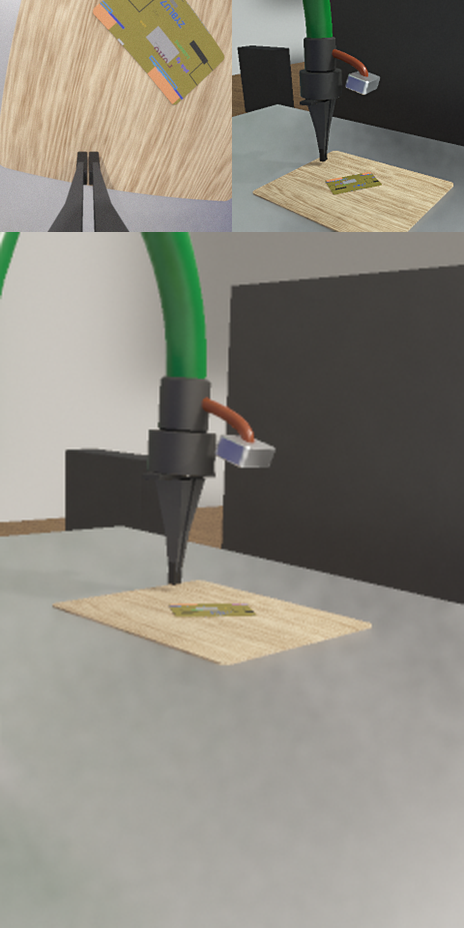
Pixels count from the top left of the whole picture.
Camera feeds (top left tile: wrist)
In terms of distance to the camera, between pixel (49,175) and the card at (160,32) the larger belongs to pixel (49,175).
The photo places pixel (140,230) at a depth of 0.206 metres.
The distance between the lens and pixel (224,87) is 0.167 metres.
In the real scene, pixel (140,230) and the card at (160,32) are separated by 0.173 metres, point to point.
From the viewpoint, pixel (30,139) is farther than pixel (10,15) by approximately 0.027 metres.
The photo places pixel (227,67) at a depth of 0.162 metres.
